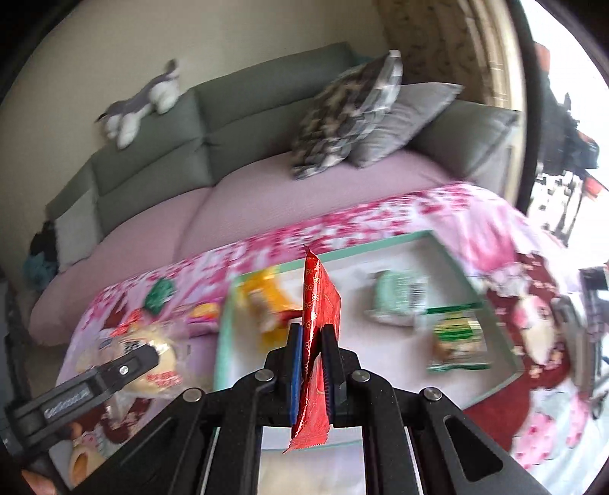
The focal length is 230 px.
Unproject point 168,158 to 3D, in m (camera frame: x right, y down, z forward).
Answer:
(-0.654, -0.514, 0.861)

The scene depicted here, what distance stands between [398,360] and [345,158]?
1.677 feet

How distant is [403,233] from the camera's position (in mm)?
356

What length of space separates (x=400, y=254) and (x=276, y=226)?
0.840 ft

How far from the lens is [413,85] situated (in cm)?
46.7

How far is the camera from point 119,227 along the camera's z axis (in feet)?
2.823

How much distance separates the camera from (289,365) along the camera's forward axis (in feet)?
0.278

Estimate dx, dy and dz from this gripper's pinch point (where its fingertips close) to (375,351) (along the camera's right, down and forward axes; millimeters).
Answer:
(69, 50, 98)

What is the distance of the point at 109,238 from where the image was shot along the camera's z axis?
31.69 inches

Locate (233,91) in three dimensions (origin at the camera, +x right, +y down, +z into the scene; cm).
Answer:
(-33.8, -79.5, 79.0)

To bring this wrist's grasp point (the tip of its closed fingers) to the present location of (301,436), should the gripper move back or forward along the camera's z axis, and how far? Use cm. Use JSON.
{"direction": "back", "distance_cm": 3.6}

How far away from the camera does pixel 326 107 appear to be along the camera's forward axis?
1.588ft

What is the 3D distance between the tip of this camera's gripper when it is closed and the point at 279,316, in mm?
113

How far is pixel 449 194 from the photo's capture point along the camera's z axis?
396mm

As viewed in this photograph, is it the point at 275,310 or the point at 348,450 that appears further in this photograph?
the point at 275,310

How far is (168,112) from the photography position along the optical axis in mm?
772

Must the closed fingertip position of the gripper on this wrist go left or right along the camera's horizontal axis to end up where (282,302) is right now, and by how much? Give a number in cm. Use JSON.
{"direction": "left", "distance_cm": 2.8}

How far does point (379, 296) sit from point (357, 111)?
0.439 metres

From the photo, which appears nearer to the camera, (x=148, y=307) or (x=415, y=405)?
(x=415, y=405)

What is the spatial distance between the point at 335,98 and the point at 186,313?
555 millimetres

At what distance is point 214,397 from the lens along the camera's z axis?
68 millimetres

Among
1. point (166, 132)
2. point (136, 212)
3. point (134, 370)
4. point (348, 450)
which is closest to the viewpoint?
point (134, 370)

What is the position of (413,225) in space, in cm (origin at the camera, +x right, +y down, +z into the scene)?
(17.6, -7.4, 36.3)

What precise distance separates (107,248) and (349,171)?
3.192ft

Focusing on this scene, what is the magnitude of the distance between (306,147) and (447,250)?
1.463 ft

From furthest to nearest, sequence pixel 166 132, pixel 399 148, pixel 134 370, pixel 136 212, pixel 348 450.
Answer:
1. pixel 136 212
2. pixel 166 132
3. pixel 399 148
4. pixel 348 450
5. pixel 134 370

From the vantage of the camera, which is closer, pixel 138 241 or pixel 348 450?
pixel 348 450
